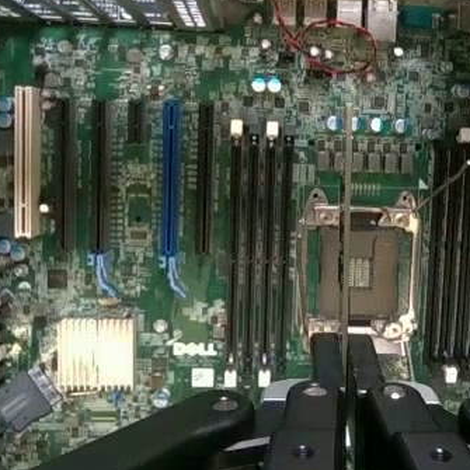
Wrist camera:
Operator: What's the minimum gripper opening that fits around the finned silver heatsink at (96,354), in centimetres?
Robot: 4.7 centimetres
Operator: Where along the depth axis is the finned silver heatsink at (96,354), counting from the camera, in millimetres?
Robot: 335 millimetres
